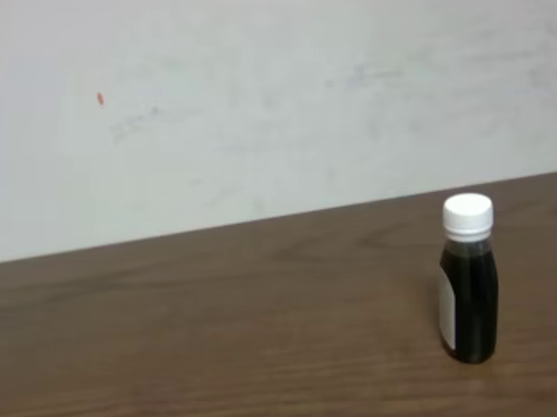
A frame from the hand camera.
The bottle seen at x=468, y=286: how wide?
3.5 centimetres
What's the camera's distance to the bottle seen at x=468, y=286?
32.9 centimetres
